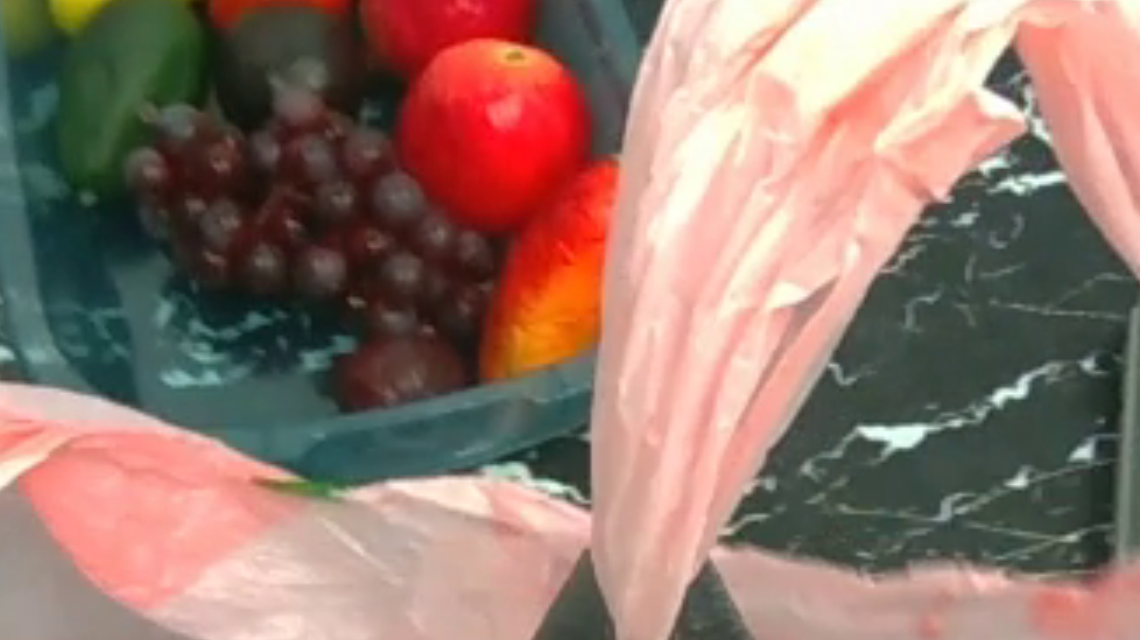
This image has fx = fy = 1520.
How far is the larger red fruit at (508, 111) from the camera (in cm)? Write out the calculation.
True size ≈ 7.4 cm
Opposite edges: (427, 193), (556, 64)
Size in pixels = sqrt((556 - 427)^2 + (193 - 64)^2) = 182 px
Distance = focal length * true size / size in pixels = 1520 * 7.4 / 182 = 61.8 cm
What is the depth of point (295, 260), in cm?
58.2
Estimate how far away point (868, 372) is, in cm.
64.4
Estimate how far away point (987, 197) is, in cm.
70.3
